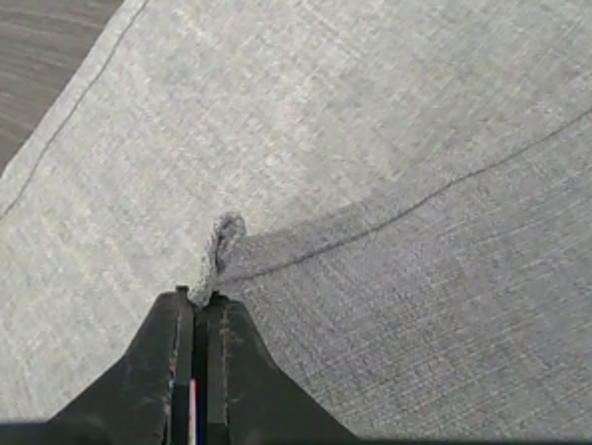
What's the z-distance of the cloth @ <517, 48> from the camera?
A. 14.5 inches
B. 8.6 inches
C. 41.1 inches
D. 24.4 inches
B

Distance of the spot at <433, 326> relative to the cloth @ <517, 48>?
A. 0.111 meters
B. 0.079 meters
B

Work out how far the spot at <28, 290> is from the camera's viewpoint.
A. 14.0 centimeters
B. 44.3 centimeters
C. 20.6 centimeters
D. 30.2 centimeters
D

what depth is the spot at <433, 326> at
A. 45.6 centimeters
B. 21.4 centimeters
B

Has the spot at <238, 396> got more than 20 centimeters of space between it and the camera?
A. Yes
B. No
B

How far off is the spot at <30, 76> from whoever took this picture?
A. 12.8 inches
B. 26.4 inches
A

